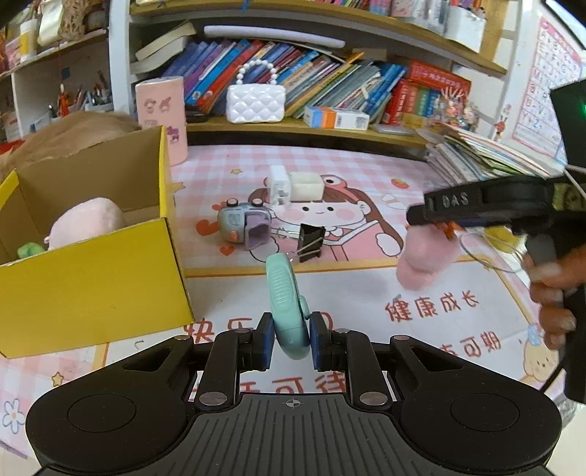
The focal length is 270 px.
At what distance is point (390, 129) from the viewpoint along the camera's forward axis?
611 millimetres

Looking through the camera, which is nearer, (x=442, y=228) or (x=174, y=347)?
(x=174, y=347)

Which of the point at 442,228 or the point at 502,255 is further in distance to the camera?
the point at 502,255

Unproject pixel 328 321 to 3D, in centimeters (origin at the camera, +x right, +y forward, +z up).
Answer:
(3.2, 25.2, -6.6)

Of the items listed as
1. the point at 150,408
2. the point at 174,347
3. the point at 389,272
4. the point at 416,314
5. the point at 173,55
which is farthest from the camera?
the point at 173,55

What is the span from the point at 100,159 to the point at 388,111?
648mm

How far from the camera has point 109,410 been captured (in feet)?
0.154

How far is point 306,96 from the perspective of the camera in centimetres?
56.1

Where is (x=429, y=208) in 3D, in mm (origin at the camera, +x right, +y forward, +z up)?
(93, 171, 30)

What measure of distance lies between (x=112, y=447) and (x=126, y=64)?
622 mm

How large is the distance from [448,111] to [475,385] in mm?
723

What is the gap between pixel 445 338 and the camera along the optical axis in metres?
0.246

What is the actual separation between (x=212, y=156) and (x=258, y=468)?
527 millimetres

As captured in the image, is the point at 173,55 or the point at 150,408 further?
the point at 173,55

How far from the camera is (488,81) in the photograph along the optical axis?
52.3 cm

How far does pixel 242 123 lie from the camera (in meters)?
0.534

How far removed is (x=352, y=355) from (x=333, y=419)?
30 millimetres

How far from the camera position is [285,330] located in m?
0.130

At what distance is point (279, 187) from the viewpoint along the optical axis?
0.359 m

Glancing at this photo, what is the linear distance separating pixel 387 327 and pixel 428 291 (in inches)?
3.22

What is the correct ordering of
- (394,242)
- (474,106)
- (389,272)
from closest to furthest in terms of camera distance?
(389,272) → (394,242) → (474,106)

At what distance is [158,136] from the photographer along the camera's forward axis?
289mm

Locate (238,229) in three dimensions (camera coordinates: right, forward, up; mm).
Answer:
(-62, 294, 25)
